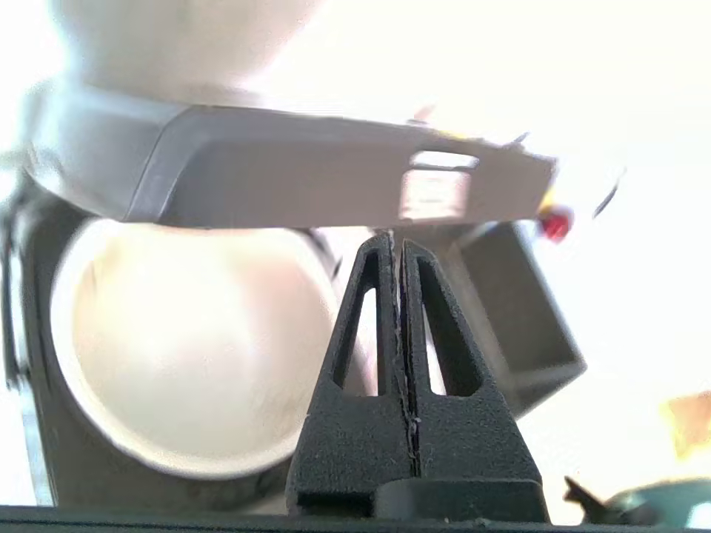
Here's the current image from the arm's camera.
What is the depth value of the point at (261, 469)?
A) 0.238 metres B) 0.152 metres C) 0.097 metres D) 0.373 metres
D

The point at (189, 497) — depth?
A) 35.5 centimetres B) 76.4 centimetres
A

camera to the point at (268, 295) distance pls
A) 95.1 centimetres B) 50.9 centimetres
B

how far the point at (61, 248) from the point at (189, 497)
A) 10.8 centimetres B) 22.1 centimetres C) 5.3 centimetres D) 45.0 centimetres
B

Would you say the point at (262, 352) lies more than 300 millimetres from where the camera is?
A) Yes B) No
A

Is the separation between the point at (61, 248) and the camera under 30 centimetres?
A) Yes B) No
B

